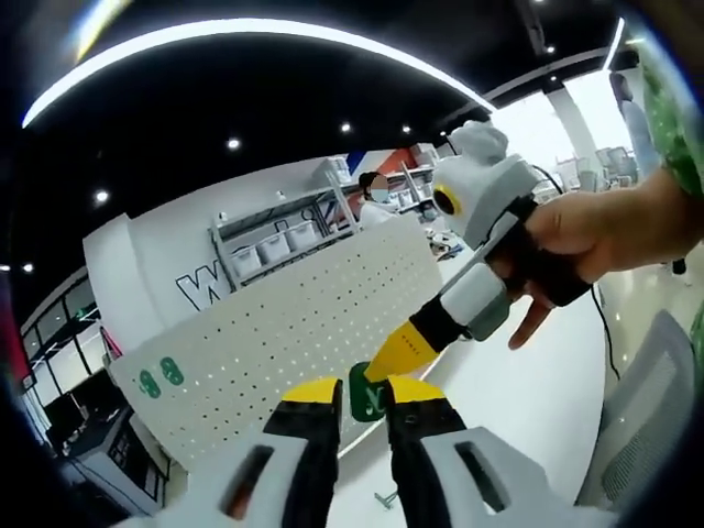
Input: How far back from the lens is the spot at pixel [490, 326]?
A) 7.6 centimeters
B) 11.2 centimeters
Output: B) 11.2 centimeters
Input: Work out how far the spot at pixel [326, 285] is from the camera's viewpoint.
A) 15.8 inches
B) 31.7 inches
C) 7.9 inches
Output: A) 15.8 inches
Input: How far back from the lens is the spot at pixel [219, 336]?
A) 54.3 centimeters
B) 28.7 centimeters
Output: B) 28.7 centimeters
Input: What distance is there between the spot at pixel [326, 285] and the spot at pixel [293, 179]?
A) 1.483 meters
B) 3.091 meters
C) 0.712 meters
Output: B) 3.091 meters
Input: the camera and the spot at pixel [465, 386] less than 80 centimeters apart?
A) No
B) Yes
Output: B) Yes
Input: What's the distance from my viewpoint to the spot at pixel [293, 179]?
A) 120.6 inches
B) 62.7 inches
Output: A) 120.6 inches
